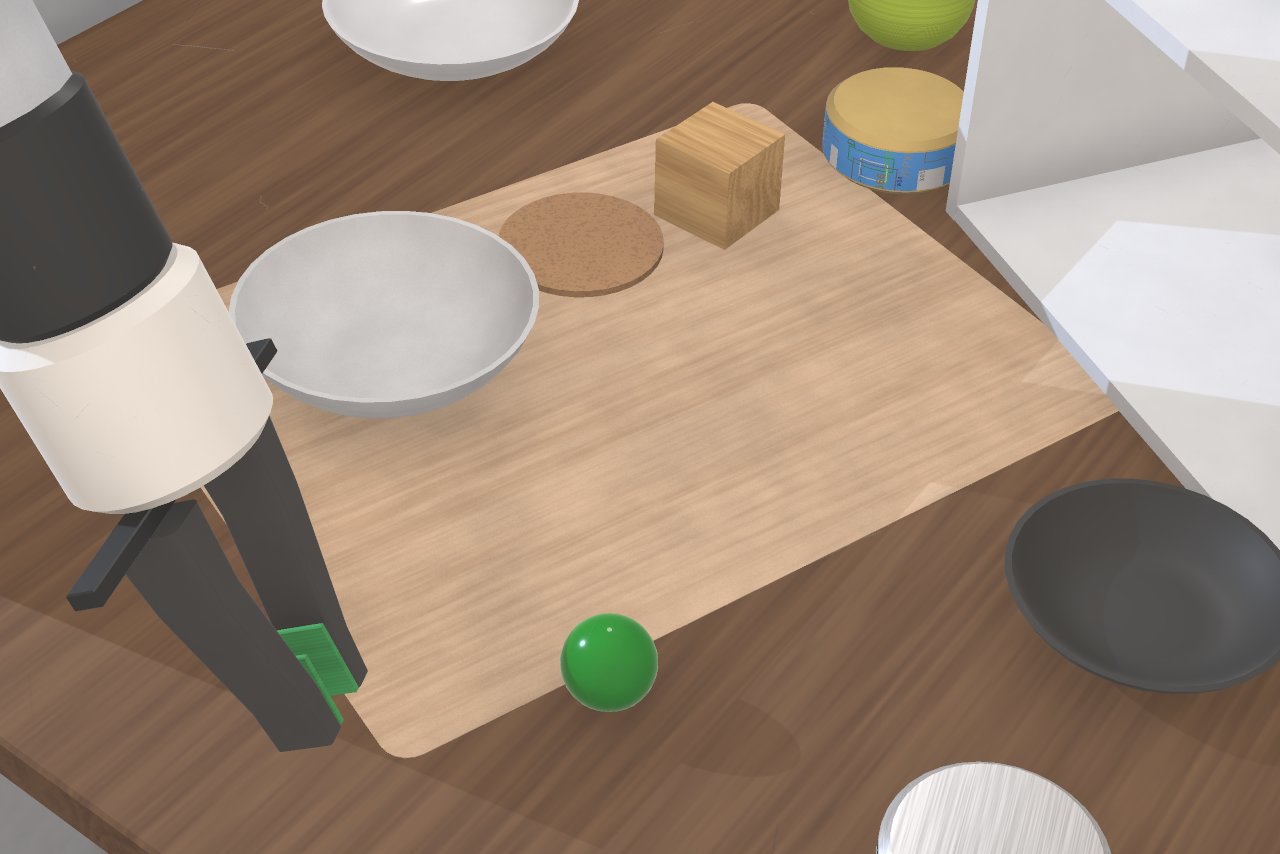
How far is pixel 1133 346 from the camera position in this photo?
3.019 feet

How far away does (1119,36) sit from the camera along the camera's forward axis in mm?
972

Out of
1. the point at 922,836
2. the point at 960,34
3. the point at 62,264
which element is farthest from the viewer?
the point at 960,34

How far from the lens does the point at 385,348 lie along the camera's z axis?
0.919m

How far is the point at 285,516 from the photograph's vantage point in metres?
0.593

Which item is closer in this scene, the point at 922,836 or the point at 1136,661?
the point at 922,836

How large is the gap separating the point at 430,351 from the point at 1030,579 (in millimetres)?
316

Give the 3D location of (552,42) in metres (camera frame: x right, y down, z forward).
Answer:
(-0.052, -0.229, 1.099)

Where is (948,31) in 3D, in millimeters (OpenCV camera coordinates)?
(187, -240, 1118)

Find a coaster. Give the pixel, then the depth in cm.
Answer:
[585,243], 98.6 cm

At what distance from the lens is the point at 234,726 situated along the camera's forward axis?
74.7cm

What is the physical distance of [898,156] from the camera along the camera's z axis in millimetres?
1011

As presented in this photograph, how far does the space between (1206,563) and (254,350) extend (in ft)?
1.432

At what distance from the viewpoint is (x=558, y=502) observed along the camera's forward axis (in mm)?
845

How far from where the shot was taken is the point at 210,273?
3.180ft

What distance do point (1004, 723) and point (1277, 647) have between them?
117mm

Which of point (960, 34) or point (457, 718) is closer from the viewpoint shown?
point (457, 718)
